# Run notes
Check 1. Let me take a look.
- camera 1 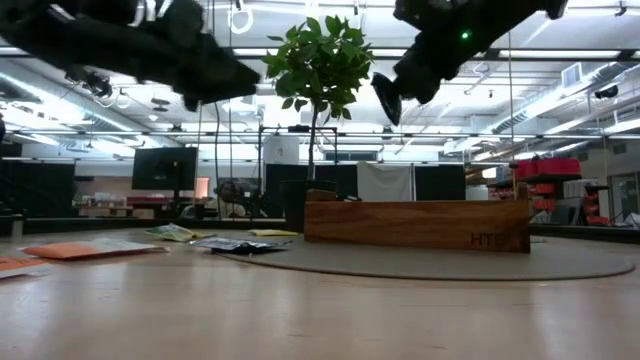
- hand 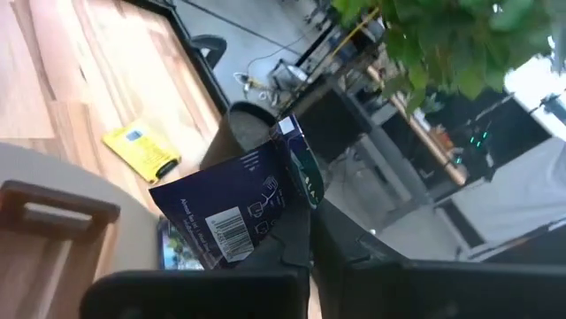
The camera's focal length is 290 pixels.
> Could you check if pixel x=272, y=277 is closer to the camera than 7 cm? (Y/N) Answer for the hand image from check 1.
Y
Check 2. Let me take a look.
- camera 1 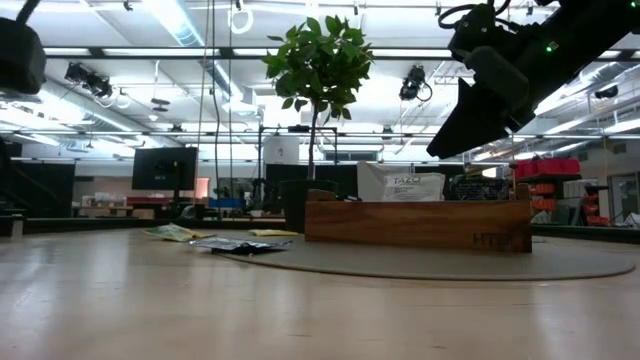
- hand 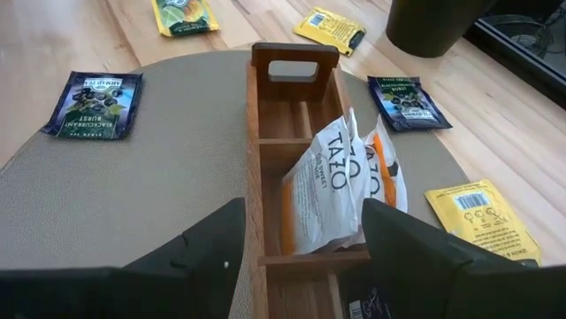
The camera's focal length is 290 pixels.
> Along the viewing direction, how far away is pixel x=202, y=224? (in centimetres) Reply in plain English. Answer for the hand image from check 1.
Approximately 10 cm.
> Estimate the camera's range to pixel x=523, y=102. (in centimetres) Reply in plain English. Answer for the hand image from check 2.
I'd estimate 32 cm.
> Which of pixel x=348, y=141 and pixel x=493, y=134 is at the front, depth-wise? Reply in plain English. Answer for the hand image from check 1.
I'd say pixel x=348, y=141.
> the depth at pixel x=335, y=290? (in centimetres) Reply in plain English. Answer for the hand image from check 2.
Depth: 18 cm.
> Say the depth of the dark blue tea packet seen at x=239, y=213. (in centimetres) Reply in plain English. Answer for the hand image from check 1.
Its depth is about 10 cm.
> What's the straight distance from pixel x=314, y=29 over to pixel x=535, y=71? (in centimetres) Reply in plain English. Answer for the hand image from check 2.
Estimated: 26 cm.
